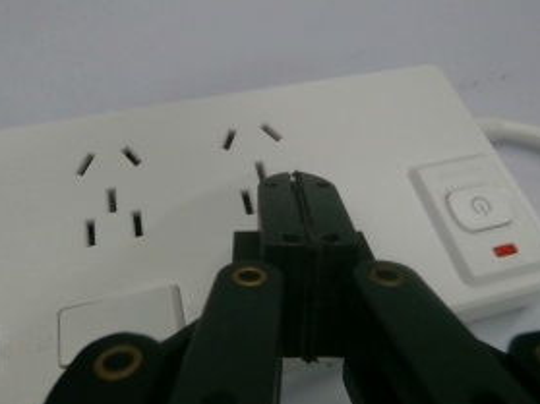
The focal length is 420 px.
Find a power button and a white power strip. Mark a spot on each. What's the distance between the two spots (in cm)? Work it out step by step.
Power button: pixel (480, 209), depth ≈ 12.0 cm
White power strip: pixel (31, 236), depth ≈ 11.3 cm
Offset across the image ≈ 12.5 cm
Depth offset = 12.0 − 11.3 = 0.7 cm
Total distance = √(offset across the image² + depth offset²) = √(12.5² + 0.7²) = 12.5 cm
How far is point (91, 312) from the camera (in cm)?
10.2
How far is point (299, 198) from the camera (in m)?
0.094
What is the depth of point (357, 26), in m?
0.202
